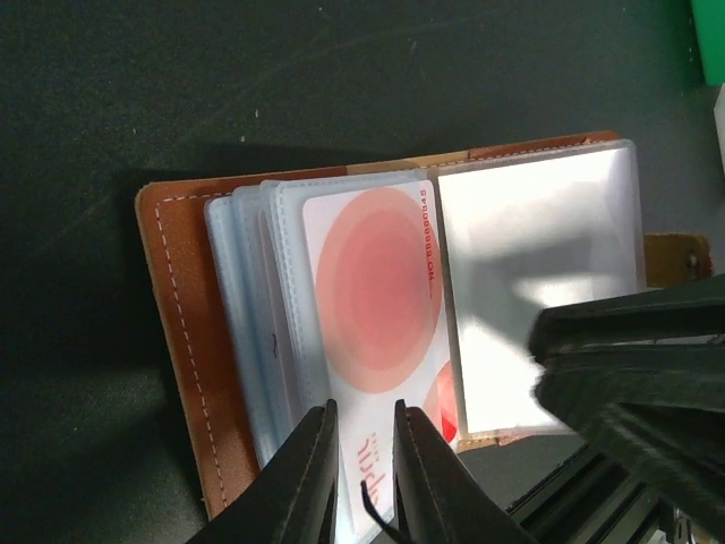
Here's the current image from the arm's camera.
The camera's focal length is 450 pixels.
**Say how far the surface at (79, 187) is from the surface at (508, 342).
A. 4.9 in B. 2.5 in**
A

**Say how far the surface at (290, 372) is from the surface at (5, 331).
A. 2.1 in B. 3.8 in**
A

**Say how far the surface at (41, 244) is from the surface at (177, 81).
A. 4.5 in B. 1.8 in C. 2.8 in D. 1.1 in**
B

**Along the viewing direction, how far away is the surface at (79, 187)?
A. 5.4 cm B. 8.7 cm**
B

